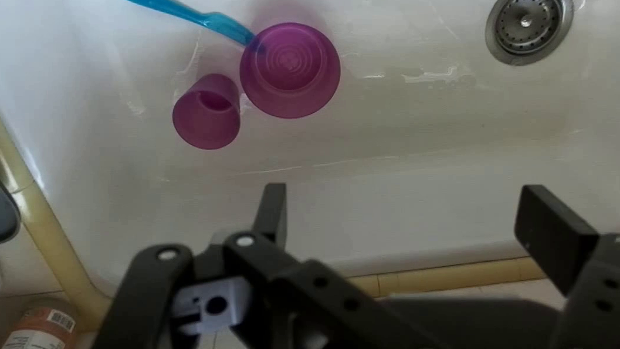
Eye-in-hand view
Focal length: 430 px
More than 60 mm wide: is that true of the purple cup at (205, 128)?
Yes.
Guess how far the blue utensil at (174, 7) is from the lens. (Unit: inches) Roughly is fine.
20
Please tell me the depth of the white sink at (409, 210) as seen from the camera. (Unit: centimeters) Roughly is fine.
58
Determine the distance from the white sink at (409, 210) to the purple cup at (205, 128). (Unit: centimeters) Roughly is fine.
29
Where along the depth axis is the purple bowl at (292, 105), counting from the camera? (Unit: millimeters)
549
